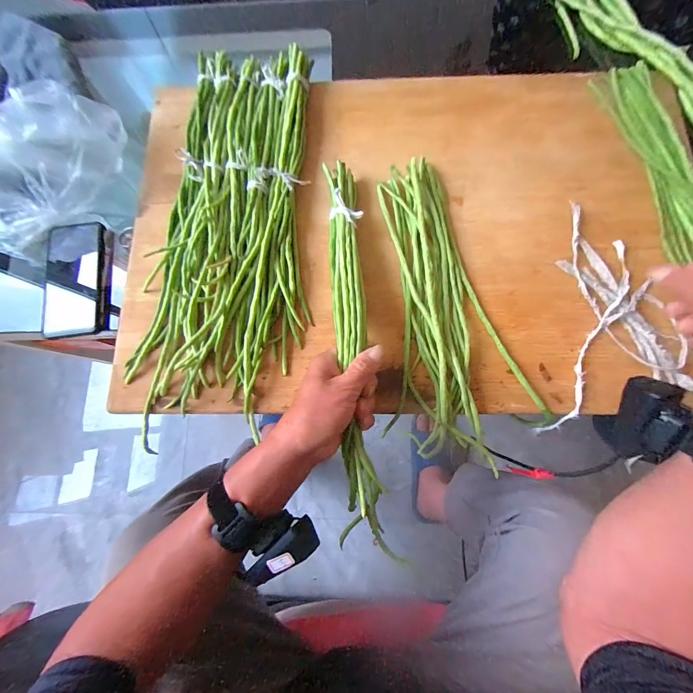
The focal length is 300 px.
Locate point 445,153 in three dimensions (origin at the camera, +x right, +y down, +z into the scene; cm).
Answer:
(14.1, -27.5, 43.0)

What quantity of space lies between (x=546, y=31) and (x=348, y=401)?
0.886 m

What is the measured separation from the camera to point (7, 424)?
2.677 feet

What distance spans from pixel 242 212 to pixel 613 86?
556 millimetres

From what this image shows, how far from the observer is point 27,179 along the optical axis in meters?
0.410

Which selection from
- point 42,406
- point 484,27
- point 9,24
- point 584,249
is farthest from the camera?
point 42,406

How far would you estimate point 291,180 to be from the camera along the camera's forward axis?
0.409 m

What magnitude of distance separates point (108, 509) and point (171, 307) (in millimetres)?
693

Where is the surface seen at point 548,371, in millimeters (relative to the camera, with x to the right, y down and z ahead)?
(246, 31, 369)

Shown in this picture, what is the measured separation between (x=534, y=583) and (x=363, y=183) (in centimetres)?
51.6

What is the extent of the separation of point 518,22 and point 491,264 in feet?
2.132

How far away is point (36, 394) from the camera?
0.840 metres

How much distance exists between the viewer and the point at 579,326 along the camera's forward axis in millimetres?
377

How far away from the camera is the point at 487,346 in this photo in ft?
1.249

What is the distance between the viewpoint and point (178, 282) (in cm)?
39.3

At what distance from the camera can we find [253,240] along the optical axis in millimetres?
391

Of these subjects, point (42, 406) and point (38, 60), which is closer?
point (38, 60)

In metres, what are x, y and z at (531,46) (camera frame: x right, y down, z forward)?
(0.404, -0.655, 0.660)

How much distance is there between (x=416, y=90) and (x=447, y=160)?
0.115 m

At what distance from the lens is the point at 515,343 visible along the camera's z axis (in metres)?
0.380

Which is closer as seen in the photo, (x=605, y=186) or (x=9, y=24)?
(x=605, y=186)

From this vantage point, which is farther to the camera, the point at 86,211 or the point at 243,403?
the point at 86,211

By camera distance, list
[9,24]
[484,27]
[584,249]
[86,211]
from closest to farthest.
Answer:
[584,249] → [86,211] → [9,24] → [484,27]
